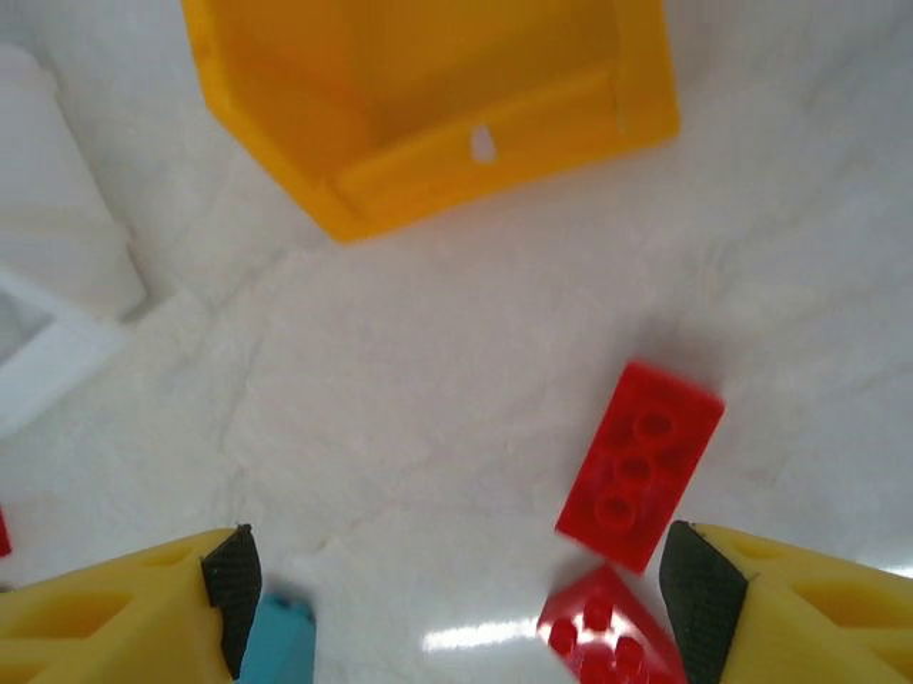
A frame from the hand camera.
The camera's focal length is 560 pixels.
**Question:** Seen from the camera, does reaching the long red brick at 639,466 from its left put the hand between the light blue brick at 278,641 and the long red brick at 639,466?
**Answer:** Yes

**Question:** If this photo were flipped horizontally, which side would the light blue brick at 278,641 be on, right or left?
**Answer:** Right

